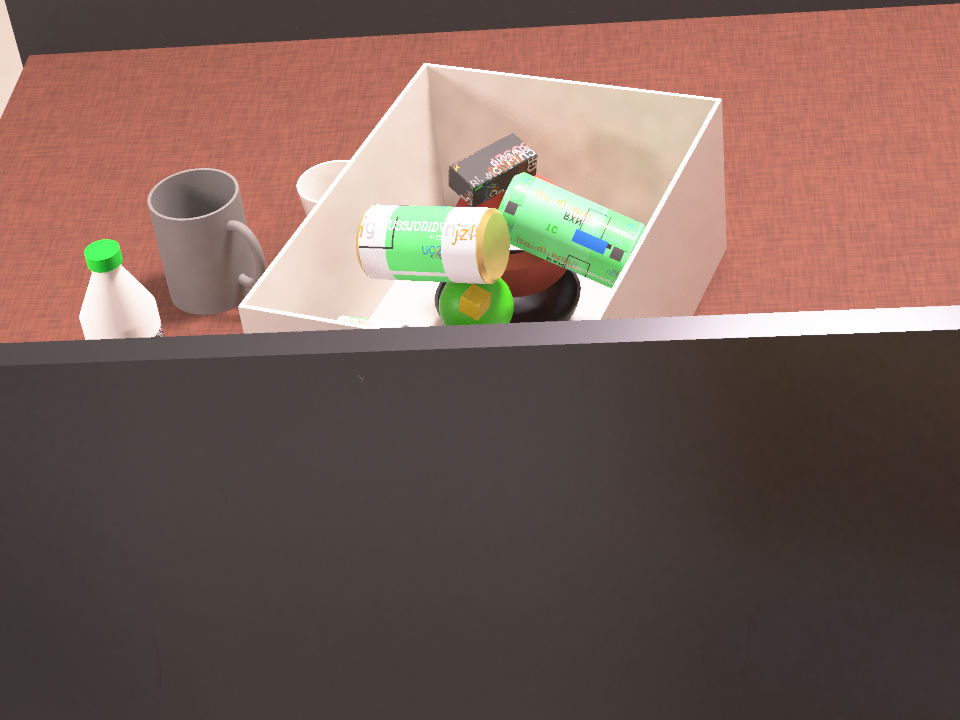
**What's the depth of the mug near (207, 243) in this frame?**
Its depth is about 1.95 meters.

**If I drew a straight line from the can near (433, 243) to the mug near (207, 243), how long would it be?**
Looks like 0.28 meters.

**Tell me the distance from the camera to the box near (491, 170).**
The camera is 1.89 meters from the box near (491, 170).

**If you stretched a string from the box near (491, 170) straight to the jar near (568, 229), how long would it be?**
I get 0.11 meters.

**Please report the distance between the lens and the jar near (568, 229).**
Looks like 1.83 meters.

